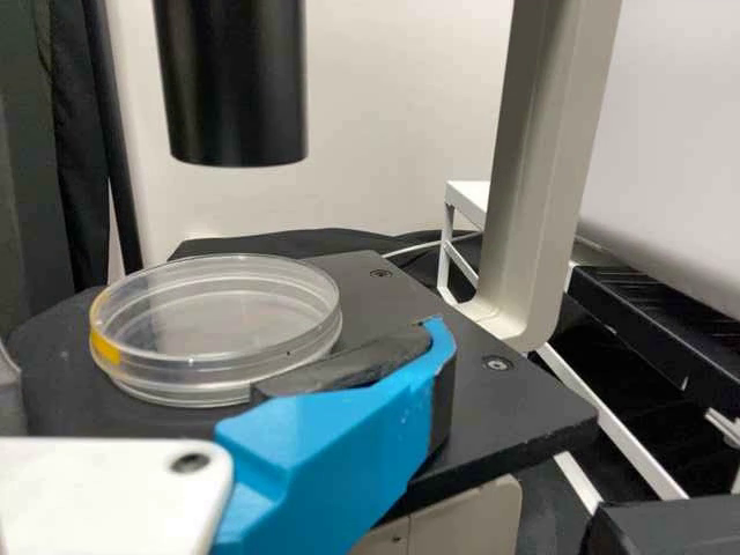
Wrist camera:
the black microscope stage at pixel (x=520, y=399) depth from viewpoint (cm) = 18
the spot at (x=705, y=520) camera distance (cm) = 16
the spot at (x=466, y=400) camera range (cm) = 18
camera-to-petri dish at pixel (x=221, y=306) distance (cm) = 21
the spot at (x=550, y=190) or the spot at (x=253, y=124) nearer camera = spot at (x=253, y=124)
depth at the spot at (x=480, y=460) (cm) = 16
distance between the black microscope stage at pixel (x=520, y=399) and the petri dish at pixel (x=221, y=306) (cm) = 12
